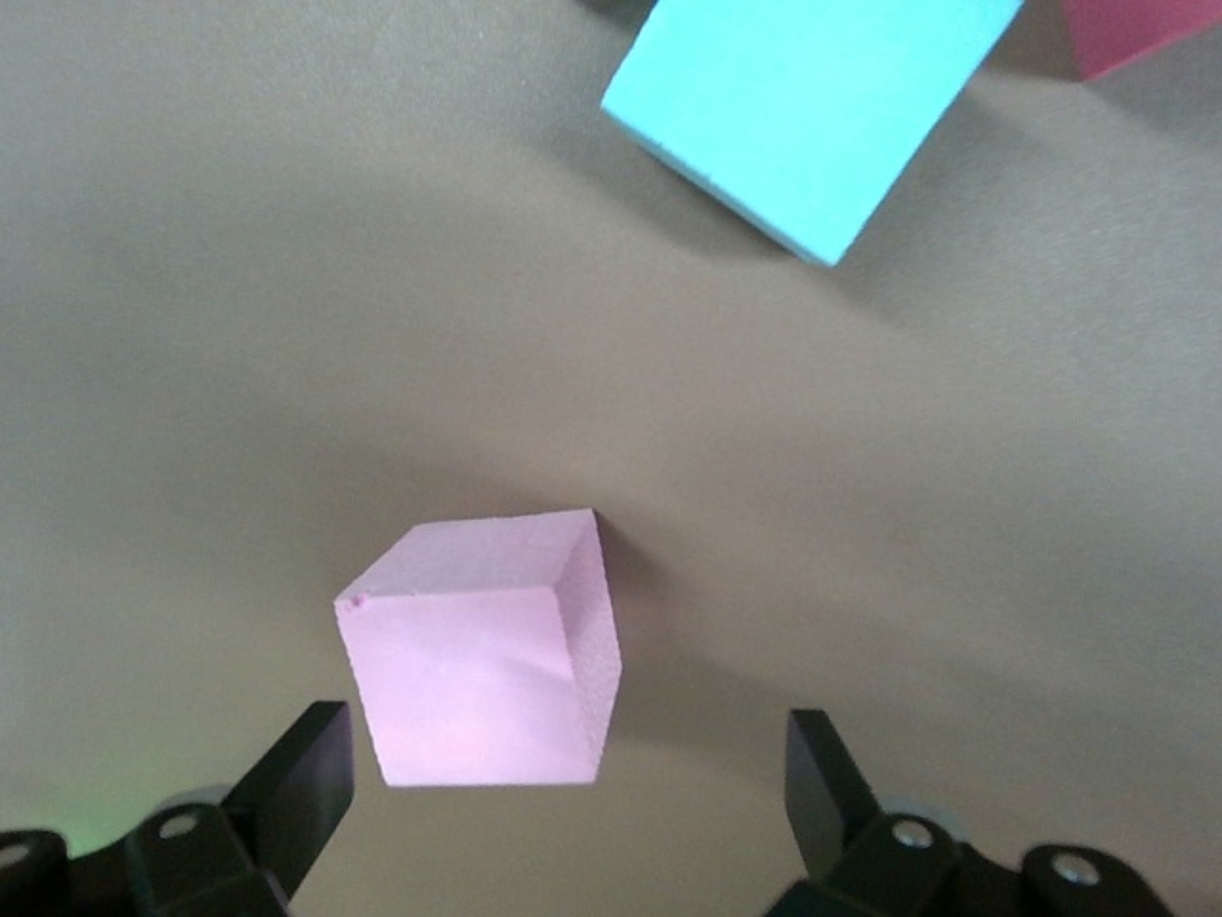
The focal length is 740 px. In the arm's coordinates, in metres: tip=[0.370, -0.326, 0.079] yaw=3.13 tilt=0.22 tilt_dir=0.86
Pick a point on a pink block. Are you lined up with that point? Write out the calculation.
Pink block: at (489, 650)
Spot straight below the gripper: (623, 585)
Offset right in the image ≈ -0.028 m
Offset up in the image ≈ 0.006 m, after correcting for the viewing angle (in raw pixels, the point is below the landing spot)
Image right, in the arm's axes = (cos(yaw), sin(yaw)) = (cos(3.13), sin(3.13)) = (-1.000, 0.012)
Image up, in the arm's axes = (-sin(yaw), cos(yaw)) = (-0.012, -1.000)
Move = offset right · image right + offset up · image up = -0.028 · (-1.000, 0.012) + 0.006 · (-0.012, -1.000) = (0.028, -0.006) m
Goal = tip + move = (0.370, -0.326) + (0.028, -0.006) = (0.398, -0.332) m
Length of the move = √(0.028² + (-0.006)²) = 0.029 m
Lined up (within 0.02 m)? 0.029 ≥ 0.02, so no
